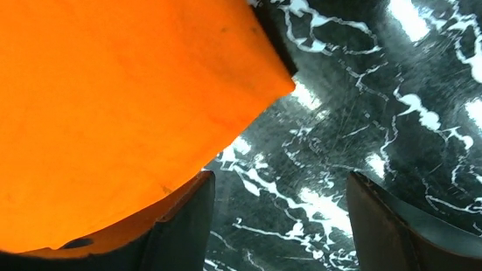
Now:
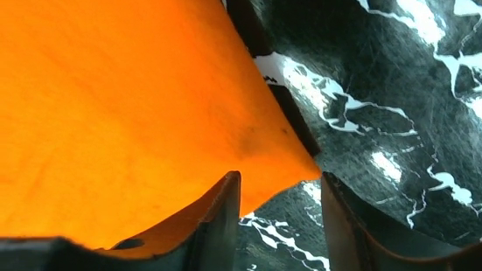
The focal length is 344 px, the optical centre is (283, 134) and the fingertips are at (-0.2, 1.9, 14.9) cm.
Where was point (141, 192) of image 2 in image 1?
[124, 128]
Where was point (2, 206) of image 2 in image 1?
out of view
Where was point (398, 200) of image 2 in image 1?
[370, 130]
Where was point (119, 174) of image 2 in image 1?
[102, 107]
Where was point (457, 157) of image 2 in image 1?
[421, 76]
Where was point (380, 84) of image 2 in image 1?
out of view
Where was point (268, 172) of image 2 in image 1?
[247, 91]
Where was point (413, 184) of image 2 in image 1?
[382, 109]
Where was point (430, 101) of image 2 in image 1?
[389, 14]
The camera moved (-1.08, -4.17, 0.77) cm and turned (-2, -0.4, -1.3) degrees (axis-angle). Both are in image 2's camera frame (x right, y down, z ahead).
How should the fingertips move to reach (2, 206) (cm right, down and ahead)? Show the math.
Match in image 1: out of view, so can't triangulate
Depth ≈ 23.0 cm
Right of the camera ≈ -19.1 cm
Down from the camera ≈ 4.9 cm
Offset = (right, down, depth) - fingertips = (-19.1, 4.9, 23.0) - (-0.2, 1.9, 14.9) = (-18.9, 3.0, 8.1) cm
Between the fingers? no
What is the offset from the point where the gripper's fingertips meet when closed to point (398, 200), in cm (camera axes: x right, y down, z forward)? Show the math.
Match in image 1: (370, 130)
Lens distortion: small
With the camera's turn undone = (370, 130) rotated by (2, 0.4, 1.3) degrees = (373, 120)
Disparity in y = 120 - 200 = -80 px
Pixels from centre = 120 - 134 = -14 px
Depth = (focal length * move down - pixels from centre * move ahead) / disparity = (344 * (-4.17) - (-14) * 0.77) / (-80) = (-1434.48 - (-10.78)) / (-80) = -1423.7 / (-80) = 17.8 cm
Right of the camera = (x - centre x) * depth / focal length = (398 - 283) * 17.8 / 344 = 6.0 cm
Down from the camera = (y - centre y) * depth / focal length = (200 - 134) * 17.8 / 344 = 3.4 cm
Offset = (right, down, depth) - fingertips = (6.0, 3.4, 17.8) - (-0.2, 1.9, 14.9) = (6.2, 1.5, 2.9) cm
Between the fingers? no
